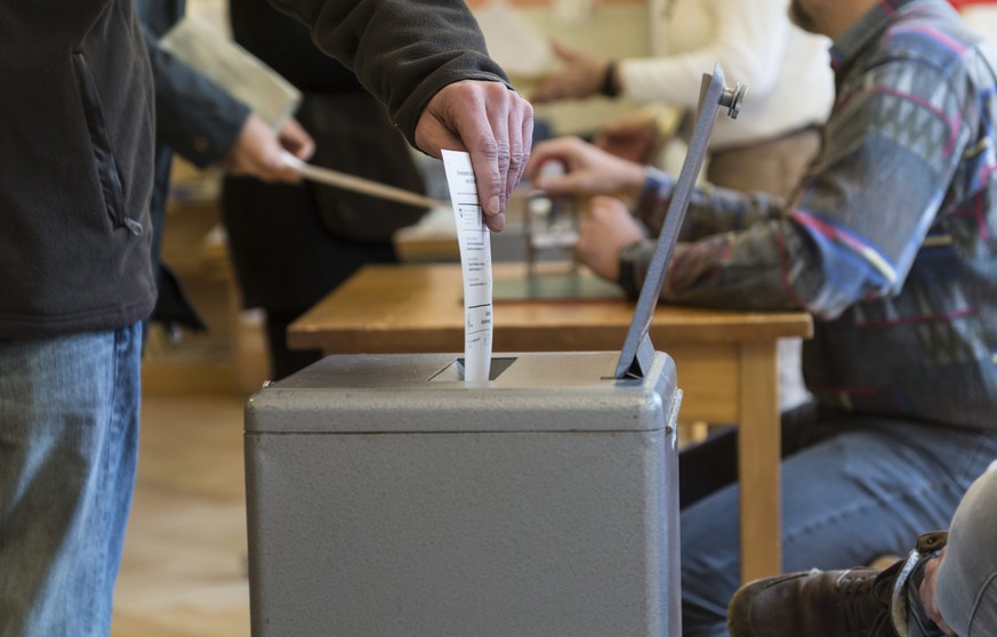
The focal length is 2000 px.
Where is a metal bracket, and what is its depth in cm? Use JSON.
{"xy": [673, 222], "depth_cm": 171.8}
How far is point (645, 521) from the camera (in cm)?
165.0
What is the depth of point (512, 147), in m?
1.75
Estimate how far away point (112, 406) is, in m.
1.93
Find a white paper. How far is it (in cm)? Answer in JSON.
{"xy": [471, 265], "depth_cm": 169.5}
